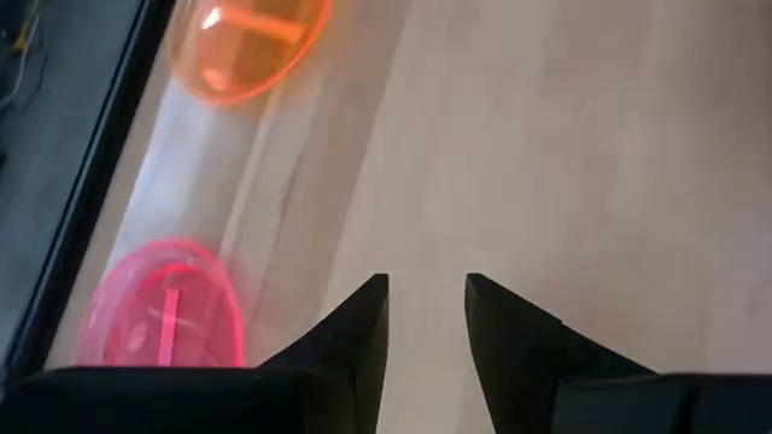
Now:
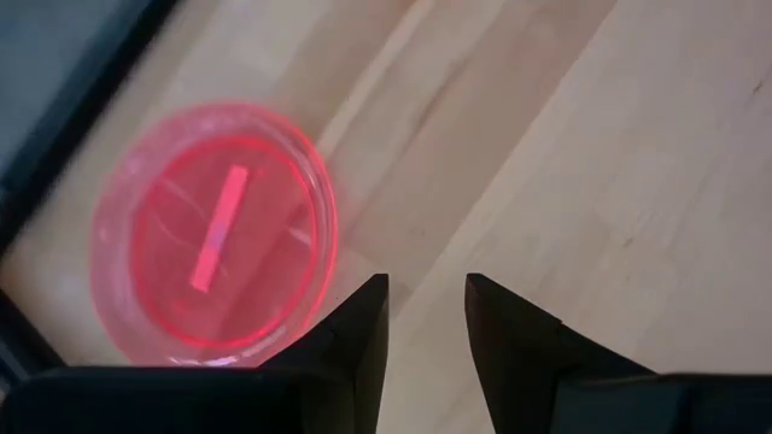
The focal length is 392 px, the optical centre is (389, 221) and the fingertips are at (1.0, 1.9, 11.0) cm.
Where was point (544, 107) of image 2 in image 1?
[358, 181]
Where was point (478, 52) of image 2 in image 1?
[309, 144]
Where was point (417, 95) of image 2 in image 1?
[278, 190]
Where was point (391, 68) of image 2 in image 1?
[254, 181]
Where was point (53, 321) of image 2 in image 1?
out of view
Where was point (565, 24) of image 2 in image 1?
[360, 104]
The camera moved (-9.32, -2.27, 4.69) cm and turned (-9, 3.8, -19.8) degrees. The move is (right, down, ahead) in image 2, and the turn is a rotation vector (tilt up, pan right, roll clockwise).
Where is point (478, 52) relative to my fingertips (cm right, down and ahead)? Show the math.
In image 1: (309, 144)
Lens distortion: small
Corrected for the turn = (309, 144) rotated by (9, -3.8, 19.8) degrees = (321, 48)
Disparity in x = 321 - 478 = -157 px
Pixels from centre = 321 - 389 = -68 px
Depth = (focal length · move right - pixels from centre · move ahead) / disparity = (392 · (-9.32) - (-68) · 4.69) / (-157) = (-3653.44 - (-318.92)) / (-157) = -3334.52 / (-157) = 21.2 cm
Right of the camera = (x - centre x) · depth / focal length = (478 - 389) · 21.2 / 392 = 4.8 cm
Down from the camera = (y - centre y) · depth / focal length = (52 - 221) · 21.2 / 392 = -9.1 cm
From the fingertips = (right, down, depth) - fingertips = (4.8, -9.1, 21.2) - (1.0, 1.9, 11.0) = (3.8, -11.0, 10.2) cm
Between the fingers? no
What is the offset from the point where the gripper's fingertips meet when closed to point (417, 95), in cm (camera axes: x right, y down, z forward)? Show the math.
In image 1: (278, 190)
Lens distortion: small
Corrected for the turn = (278, 190) rotated by (9, -3.8, 19.8) degrees = (275, 84)
Disparity in x = 275 - 417 = -142 px
Pixels from centre = 275 - 389 = -114 px
Depth = (focal length · move right - pixels from centre · move ahead) / disparity = (392 · (-9.32) - (-114) · 4.69) / (-142) = (-3653.44 - (-534.66)) / (-142) = -3118.78 / (-142) = 22.0 cm
Right of the camera = (x - centre x) · depth / focal length = (417 - 389) · 22.0 / 392 = 1.6 cm
Down from the camera = (y - centre y) · depth / focal length = (95 - 221) · 22.0 / 392 = -7.1 cm
From the fingertips = (right, down, depth) - fingertips = (1.6, -7.1, 22.0) - (1.0, 1.9, 11.0) = (0.6, -9.0, 11.0) cm
Between the fingers? no
